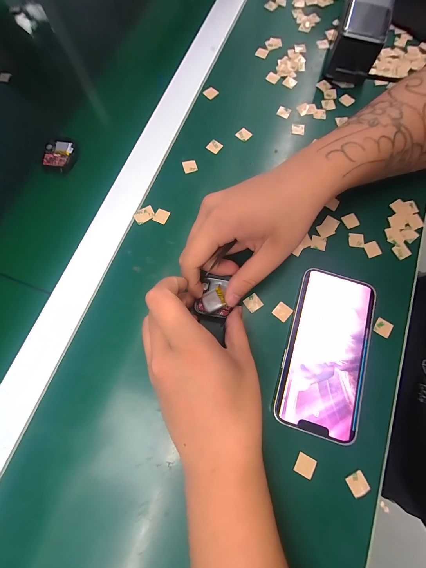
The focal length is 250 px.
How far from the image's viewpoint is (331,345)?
0.230 meters

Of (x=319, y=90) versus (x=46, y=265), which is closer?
(x=319, y=90)

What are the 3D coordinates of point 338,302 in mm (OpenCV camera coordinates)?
(121, 18, 241)

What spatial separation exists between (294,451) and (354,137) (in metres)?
0.267

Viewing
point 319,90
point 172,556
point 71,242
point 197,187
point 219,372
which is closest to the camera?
point 219,372

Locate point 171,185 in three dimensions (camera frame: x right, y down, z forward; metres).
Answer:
(-0.047, -0.112, 0.284)

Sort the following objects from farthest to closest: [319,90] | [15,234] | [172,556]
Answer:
[15,234]
[319,90]
[172,556]

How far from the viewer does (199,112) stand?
1.020 feet

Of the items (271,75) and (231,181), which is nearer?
(231,181)

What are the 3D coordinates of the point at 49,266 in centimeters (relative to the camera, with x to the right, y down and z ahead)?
(-70.5, -7.5, 107.7)

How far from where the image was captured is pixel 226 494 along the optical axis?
0.156 metres

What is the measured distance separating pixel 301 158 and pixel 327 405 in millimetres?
211

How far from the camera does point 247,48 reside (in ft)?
1.107

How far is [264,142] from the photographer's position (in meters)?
0.302

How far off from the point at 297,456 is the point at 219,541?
0.092m

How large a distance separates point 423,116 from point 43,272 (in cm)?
123.4

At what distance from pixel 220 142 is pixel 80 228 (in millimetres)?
1065

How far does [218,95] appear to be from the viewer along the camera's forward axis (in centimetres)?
31.9

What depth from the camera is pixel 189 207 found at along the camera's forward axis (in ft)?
0.900

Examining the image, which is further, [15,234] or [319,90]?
[15,234]

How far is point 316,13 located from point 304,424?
538mm

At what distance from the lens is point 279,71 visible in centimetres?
33.0

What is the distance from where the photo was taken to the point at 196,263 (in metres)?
0.198
